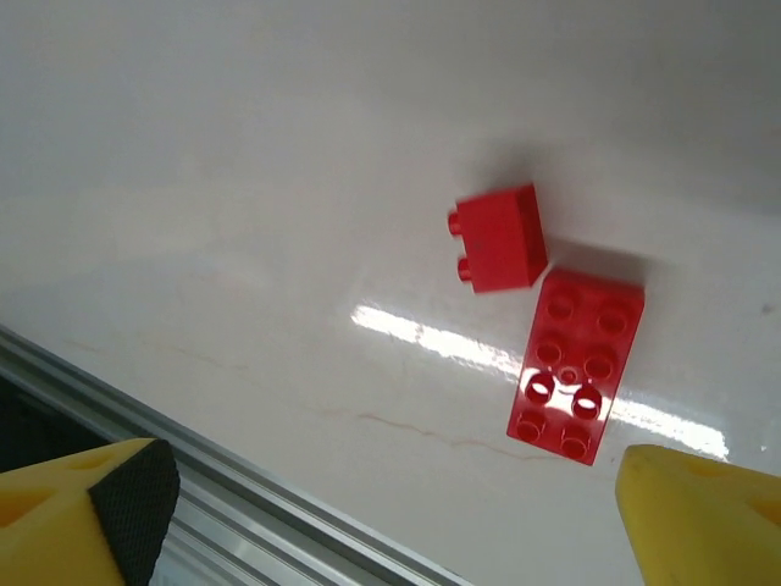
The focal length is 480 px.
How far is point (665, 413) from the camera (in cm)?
17.1
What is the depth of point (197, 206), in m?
0.25
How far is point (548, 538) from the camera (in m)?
0.21
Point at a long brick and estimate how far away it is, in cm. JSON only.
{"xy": [576, 364], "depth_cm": 16.2}
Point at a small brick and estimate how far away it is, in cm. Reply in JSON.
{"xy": [500, 236], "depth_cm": 15.1}
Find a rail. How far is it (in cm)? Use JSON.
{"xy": [244, 513], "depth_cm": 30.0}
